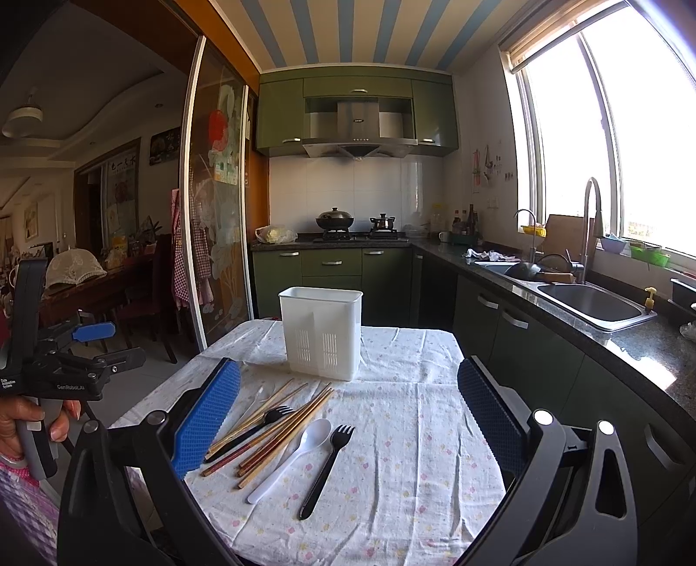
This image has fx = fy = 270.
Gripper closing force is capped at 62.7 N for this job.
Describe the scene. A kitchen with green cabinets, a dark countertop and a bright window on the right. In front, a table covered with a white floral cloth holds a white slotted container, chopsticks, forks and a spoon. A hand holding a black gripper device is visible on the left.
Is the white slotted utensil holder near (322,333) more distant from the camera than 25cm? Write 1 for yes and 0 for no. 1
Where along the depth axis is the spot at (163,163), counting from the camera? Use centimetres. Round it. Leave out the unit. 232
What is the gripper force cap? 62.7 N
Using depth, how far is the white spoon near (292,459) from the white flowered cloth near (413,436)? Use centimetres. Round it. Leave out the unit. 17
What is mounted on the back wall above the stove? A range hood
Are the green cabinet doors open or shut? Shut
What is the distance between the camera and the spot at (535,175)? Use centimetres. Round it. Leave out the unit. 129
